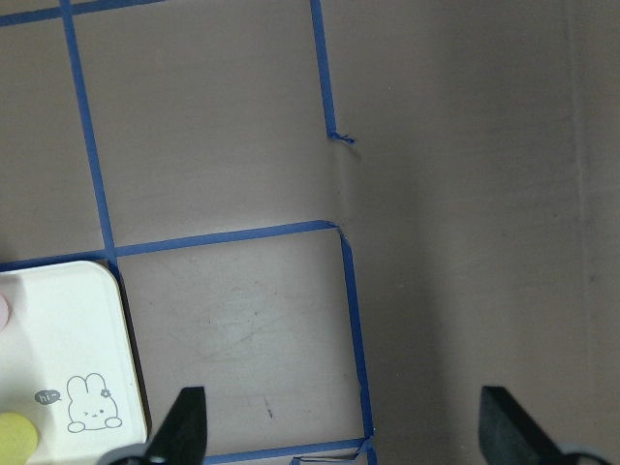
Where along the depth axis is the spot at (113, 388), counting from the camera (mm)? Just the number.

477

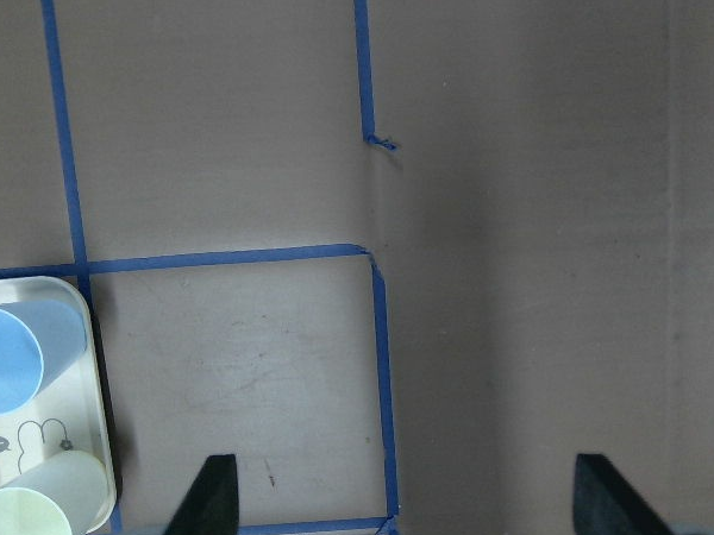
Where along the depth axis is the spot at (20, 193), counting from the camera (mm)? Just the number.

447

